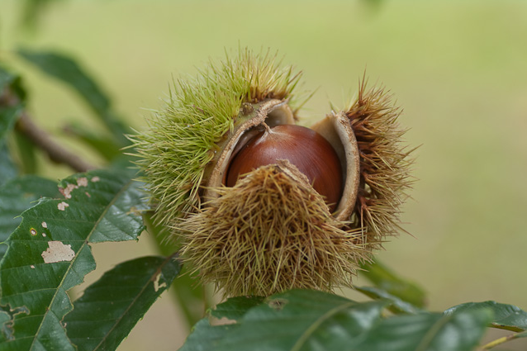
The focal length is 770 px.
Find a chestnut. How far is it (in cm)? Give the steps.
Location: (293, 152)
Edges: (239, 144), (341, 171)
Size in pixels = sqrt((341 - 239)**2 + (171 - 144)**2) = 106 px
Real size ~ 2.7 cm
Depth = focal length * real size / size in pixels = 770 * 2.7 / 106 = 19.6 cm
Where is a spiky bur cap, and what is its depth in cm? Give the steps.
Location: (268, 196)
Edges: (135, 139), (397, 224)
Size in pixels = sqrt((397 - 135)**2 + (224 - 139)**2) = 275 px
Real size ~ 7.0 cm
Depth = focal length * real size / size in pixels = 770 * 7.0 / 275 = 19.6 cm
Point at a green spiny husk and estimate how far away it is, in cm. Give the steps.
Location: (202, 127)
Edges: (149, 201), (265, 53)
Size in pixels = sqrt((265 - 149)**2 + (201 - 53)**2) = 188 px
Real size ~ 4.9 cm
Depth = focal length * real size / size in pixels = 770 * 4.9 / 188 = 20.1 cm
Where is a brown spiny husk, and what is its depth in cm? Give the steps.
Location: (270, 237)
Edges: (178, 229), (359, 244)
Size in pixels = sqrt((359 - 178)**2 + (244 - 229)**2) = 182 px
Real size ~ 4.4 cm
Depth = focal length * real size / size in pixels = 770 * 4.4 / 182 = 18.6 cm
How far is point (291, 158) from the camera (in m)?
0.194
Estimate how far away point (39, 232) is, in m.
0.194
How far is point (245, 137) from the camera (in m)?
0.204
